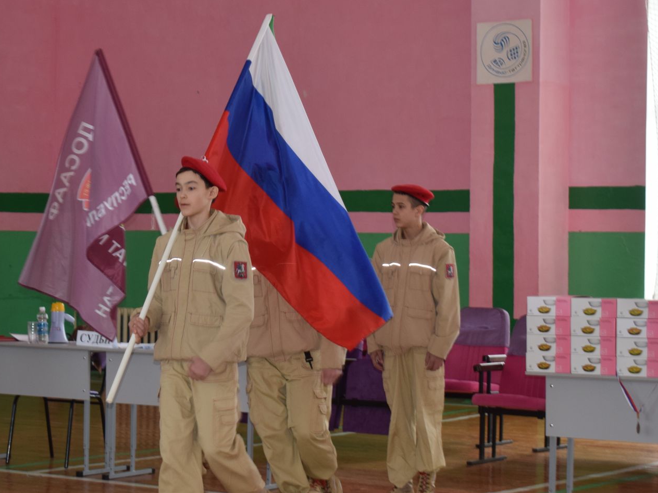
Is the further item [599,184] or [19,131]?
[19,131]

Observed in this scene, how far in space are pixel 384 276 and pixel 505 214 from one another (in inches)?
179

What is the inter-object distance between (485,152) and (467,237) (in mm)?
806

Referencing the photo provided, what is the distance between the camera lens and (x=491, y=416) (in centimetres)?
808

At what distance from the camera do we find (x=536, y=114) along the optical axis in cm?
1026

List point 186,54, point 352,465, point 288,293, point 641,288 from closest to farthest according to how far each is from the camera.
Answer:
point 288,293 < point 352,465 < point 641,288 < point 186,54

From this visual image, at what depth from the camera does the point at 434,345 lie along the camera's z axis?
590 centimetres

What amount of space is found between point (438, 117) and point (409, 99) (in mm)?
342

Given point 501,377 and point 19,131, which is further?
point 19,131

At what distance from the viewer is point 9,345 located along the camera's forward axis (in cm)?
709

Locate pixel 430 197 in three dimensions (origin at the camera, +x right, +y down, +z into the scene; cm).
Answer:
(50, -24, 607)

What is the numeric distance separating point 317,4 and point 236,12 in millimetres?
942

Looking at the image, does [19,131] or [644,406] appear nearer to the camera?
[644,406]

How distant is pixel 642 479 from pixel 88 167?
356 cm

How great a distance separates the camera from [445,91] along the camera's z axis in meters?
11.0

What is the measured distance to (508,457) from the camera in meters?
7.77

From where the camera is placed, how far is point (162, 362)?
4703mm

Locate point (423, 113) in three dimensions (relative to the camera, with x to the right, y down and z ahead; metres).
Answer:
(0.85, -1.20, 11.09)

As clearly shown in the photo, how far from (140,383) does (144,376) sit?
1.8 inches

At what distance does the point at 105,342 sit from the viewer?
7107mm

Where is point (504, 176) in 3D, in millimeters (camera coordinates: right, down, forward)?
(1485, -596, 10460)

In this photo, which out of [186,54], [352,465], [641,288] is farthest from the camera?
[186,54]

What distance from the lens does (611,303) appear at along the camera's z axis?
5340 millimetres
